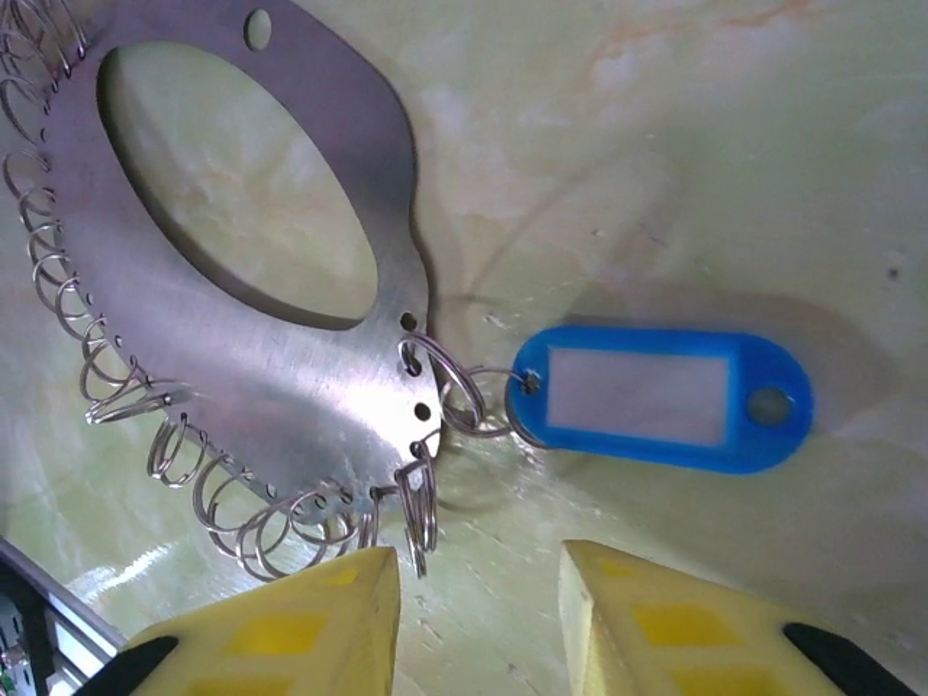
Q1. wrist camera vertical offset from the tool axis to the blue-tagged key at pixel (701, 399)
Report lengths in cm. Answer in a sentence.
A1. For the arm to point straight at the blue-tagged key at pixel (701, 399), its up/down shift in the gripper's own frame is 2.7 cm up.

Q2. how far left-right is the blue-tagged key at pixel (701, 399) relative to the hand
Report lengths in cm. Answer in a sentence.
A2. For the fingers to line up with the blue-tagged key at pixel (701, 399), the hand should shift 3.5 cm to the right.

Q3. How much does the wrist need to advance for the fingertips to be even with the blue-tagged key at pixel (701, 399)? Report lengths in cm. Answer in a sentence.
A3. The blue-tagged key at pixel (701, 399) lies ahead of the gripper tips, along the gripper axis, by 0.9 cm.

